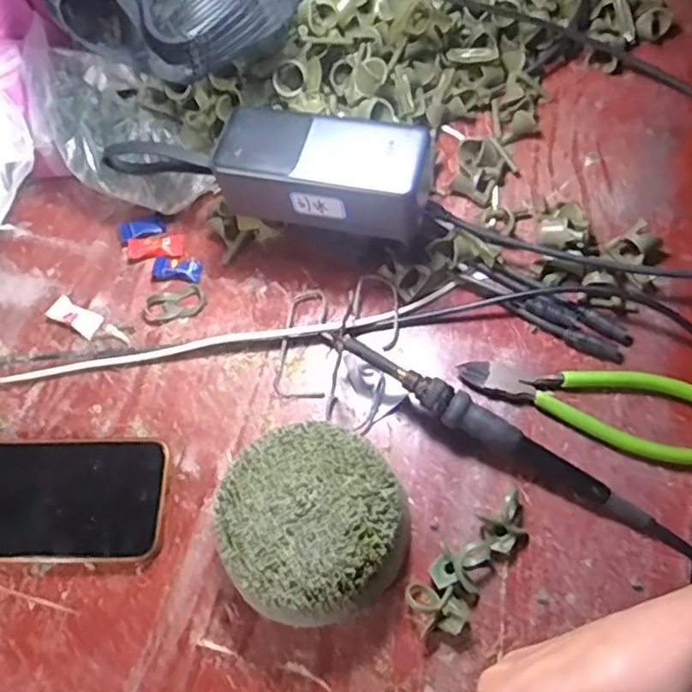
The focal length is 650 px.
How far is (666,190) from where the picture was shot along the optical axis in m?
0.469

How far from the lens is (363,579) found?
0.338 m

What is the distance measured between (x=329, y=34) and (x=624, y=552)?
0.397 metres

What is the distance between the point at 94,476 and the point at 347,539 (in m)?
0.173

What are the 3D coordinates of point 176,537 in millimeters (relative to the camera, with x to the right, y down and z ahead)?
(-104, 118, 397)

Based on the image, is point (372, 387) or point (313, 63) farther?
point (313, 63)

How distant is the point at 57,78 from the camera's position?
0.461m

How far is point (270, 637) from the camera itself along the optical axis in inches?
14.47

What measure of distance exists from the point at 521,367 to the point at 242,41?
265 millimetres

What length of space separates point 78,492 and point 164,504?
0.055m

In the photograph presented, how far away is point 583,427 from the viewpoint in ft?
1.297

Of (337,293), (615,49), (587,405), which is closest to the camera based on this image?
(587,405)

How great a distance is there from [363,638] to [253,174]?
278 millimetres

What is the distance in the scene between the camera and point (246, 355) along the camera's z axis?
0.444 m

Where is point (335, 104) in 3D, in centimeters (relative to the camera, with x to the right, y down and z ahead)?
(-0.8, -18.2, 48.7)

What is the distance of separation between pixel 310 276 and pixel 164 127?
0.151 meters

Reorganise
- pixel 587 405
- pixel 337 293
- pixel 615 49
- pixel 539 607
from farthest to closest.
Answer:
pixel 615 49, pixel 337 293, pixel 587 405, pixel 539 607

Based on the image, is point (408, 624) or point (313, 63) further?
point (313, 63)

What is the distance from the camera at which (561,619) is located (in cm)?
35.5

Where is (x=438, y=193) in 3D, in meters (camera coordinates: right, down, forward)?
(0.069, -0.115, 0.485)

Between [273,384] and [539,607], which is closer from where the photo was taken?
[539,607]

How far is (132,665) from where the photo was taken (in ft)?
1.212

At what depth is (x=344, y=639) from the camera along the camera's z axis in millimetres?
365
